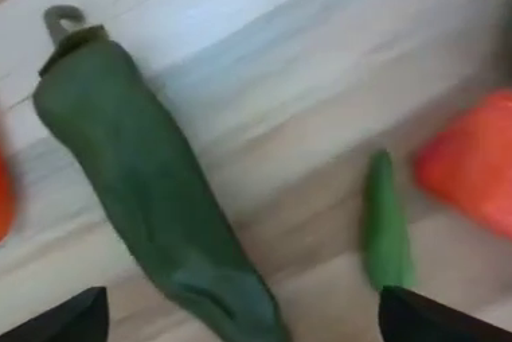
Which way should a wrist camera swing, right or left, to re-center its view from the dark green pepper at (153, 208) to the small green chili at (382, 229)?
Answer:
right
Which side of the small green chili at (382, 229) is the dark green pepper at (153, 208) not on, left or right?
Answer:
right
